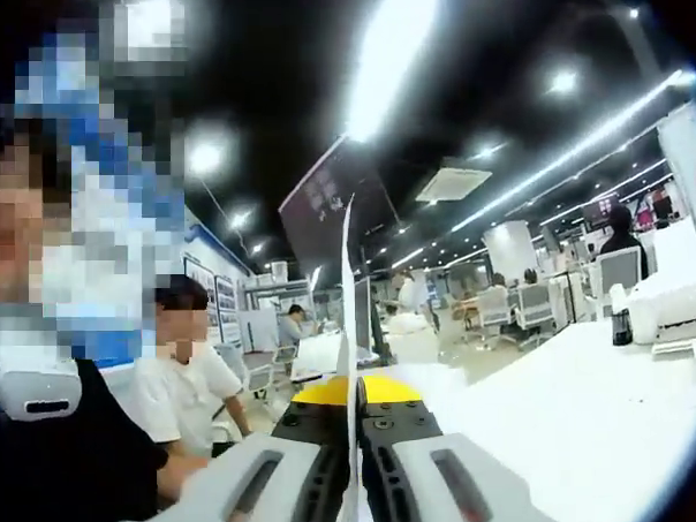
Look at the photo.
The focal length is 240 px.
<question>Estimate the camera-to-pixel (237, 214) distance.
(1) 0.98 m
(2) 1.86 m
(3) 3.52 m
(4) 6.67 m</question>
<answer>3</answer>
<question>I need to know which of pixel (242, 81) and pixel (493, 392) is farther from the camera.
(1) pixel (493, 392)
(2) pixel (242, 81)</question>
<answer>2</answer>
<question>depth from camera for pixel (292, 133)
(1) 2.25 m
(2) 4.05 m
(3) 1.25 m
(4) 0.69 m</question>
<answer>1</answer>
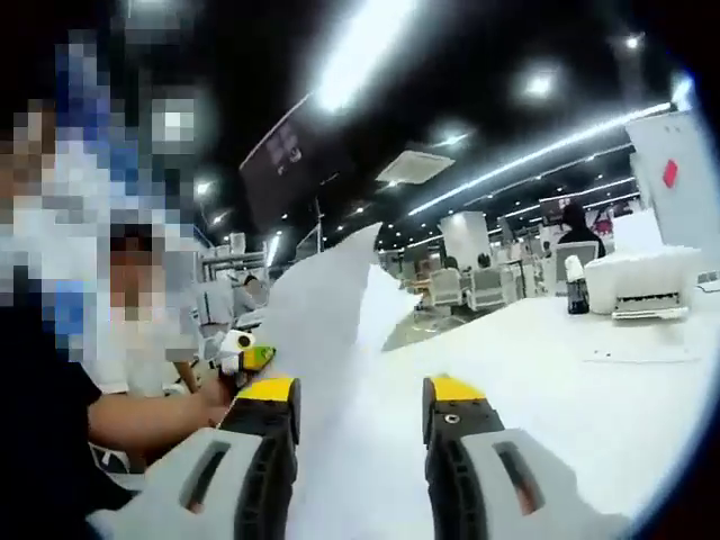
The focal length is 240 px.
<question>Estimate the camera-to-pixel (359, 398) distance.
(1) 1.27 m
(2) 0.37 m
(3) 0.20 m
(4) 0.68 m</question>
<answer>2</answer>
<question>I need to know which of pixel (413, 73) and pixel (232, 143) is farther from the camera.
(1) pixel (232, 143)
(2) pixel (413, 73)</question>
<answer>1</answer>
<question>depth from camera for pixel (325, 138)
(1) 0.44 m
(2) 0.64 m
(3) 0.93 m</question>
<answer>2</answer>
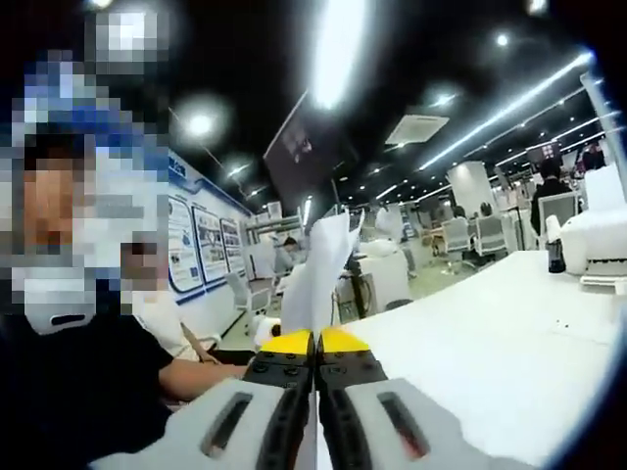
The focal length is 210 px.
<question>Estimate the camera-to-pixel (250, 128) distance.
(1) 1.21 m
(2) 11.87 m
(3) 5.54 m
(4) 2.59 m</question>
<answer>4</answer>
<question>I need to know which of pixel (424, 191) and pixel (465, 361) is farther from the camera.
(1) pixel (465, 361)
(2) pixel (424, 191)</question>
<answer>2</answer>
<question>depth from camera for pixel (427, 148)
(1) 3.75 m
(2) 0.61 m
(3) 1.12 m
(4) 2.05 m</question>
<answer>1</answer>
